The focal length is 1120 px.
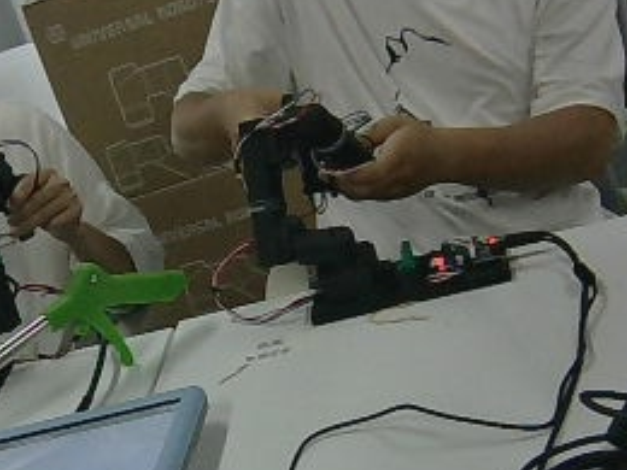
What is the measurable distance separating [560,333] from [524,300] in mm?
78

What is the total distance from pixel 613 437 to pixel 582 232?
38.3 cm

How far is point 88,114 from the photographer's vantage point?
2518 millimetres

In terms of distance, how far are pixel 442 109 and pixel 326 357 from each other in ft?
1.763

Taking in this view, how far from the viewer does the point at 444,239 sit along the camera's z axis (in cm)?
144.2

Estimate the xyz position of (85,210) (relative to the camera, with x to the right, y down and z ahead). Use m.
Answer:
(-0.318, -0.034, 1.554)

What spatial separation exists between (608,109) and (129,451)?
862 mm

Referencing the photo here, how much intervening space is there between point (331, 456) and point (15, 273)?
0.612 m

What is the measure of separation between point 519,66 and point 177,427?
0.782 metres

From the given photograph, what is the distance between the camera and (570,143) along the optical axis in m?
1.464

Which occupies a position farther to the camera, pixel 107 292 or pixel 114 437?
pixel 107 292

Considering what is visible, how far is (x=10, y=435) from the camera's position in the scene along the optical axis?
101.8 cm

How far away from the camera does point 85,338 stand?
1.218 metres

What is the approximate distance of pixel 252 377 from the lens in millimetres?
1064

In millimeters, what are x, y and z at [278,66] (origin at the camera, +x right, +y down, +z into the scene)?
(-49, -229, 1547)

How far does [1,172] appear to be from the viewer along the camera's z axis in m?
1.257

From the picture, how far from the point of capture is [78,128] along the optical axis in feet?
8.283

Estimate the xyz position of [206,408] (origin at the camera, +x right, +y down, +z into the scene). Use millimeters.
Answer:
(-95, 154, 986)

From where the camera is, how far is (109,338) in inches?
45.06
